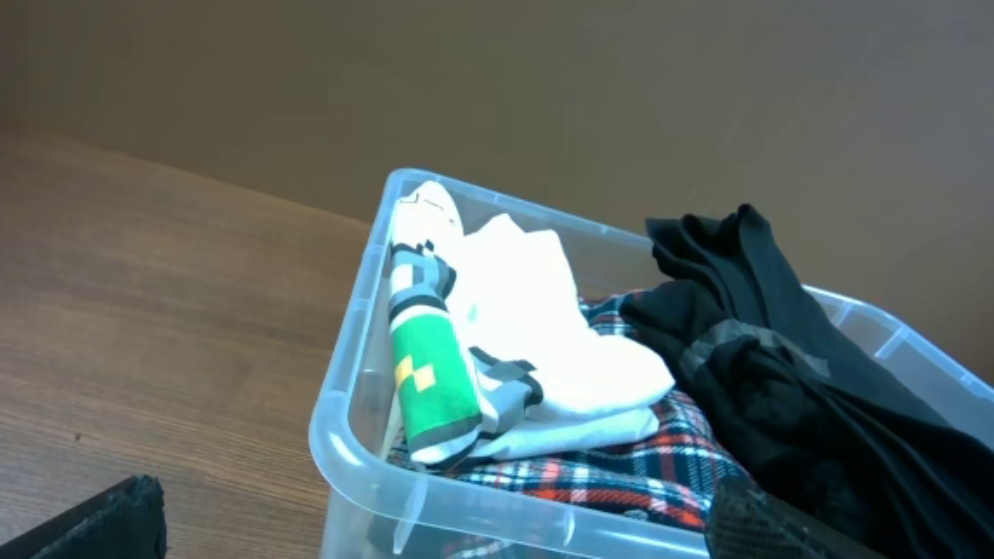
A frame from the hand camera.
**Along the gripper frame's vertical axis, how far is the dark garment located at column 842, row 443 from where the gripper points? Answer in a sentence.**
In the gripper's own frame, the vertical correction needed to align with the dark garment located at column 842, row 443 is 8.2 cm down.

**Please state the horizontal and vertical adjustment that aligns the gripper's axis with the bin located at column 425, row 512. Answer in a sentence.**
I'd say 0.3 cm to the left and 4.1 cm down.

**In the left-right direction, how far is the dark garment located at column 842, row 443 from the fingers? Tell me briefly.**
Best guess: 16.8 cm to the right.

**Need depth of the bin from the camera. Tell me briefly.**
About 14.7 cm.

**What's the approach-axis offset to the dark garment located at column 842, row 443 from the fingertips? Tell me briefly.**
11.3 cm from the fingertips.

